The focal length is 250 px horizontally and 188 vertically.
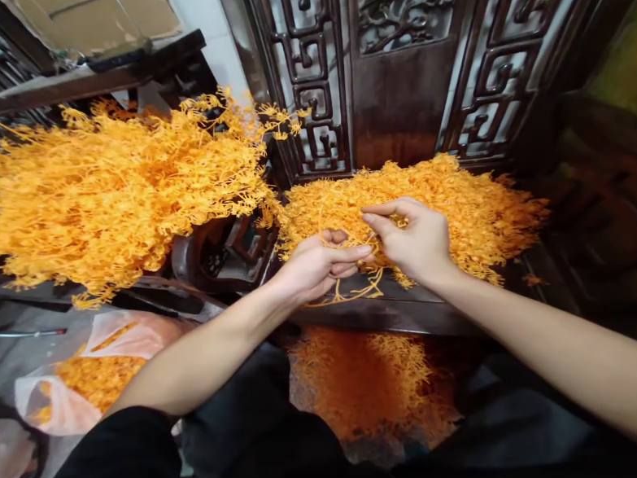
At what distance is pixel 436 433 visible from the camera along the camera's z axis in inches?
21.32

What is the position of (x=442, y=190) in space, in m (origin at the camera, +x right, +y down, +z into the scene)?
(0.244, -0.124, 0.540)

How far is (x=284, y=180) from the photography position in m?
0.708

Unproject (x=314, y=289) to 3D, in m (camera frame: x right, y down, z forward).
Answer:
(-0.005, 0.076, 0.281)

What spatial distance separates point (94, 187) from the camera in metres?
0.357

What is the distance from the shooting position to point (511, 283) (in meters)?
0.497

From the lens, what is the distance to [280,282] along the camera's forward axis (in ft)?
0.881

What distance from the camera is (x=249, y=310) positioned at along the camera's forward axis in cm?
26.2

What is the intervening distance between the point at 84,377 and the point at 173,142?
70.2 cm

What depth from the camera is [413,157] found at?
640 mm

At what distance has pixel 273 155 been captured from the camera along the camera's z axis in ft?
2.122

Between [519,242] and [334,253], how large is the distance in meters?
0.440

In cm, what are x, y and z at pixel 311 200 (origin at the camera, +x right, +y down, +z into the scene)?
(-1.7, -12.3, 63.0)

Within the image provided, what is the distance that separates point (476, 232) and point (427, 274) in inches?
12.02

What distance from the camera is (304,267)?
271mm

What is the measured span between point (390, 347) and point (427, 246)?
41.5 centimetres

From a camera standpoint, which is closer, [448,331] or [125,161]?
[125,161]

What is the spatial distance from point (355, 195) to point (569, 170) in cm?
35.7

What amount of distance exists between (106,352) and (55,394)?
0.411 ft
